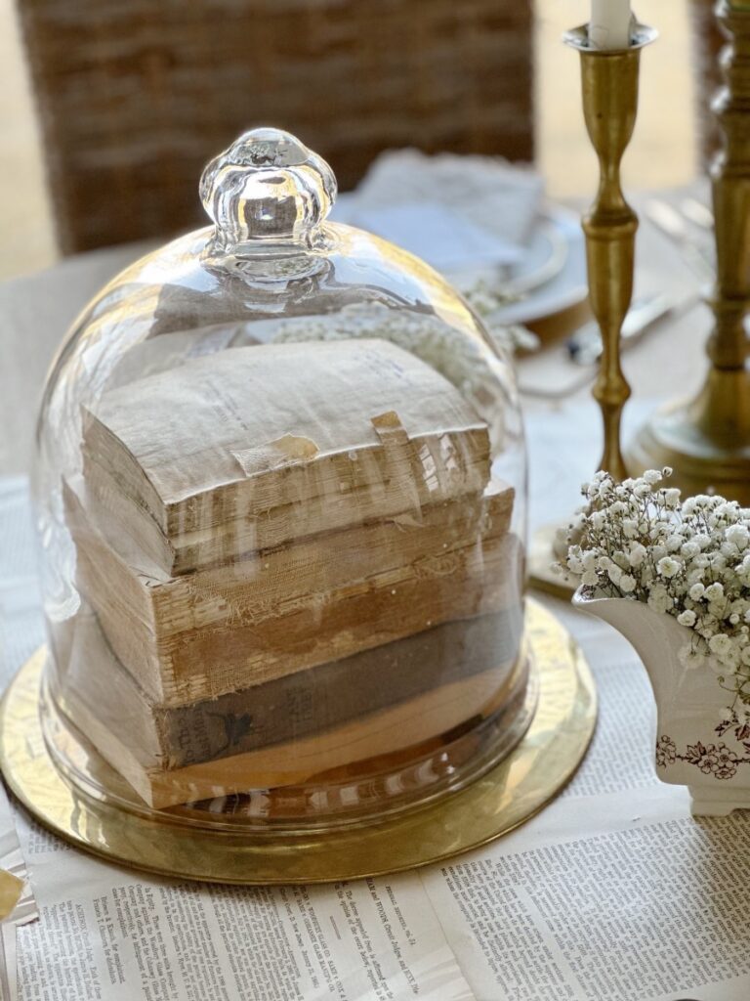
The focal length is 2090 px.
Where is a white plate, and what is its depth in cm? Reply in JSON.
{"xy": [530, 274], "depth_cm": 150.3}
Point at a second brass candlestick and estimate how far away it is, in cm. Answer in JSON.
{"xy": [602, 252], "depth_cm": 115.5}
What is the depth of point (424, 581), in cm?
105.9
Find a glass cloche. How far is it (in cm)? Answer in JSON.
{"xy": [280, 519], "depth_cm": 102.3}
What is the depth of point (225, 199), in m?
1.044
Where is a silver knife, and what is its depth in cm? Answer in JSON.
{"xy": [630, 328], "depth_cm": 149.3}
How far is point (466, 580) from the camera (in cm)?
108.1
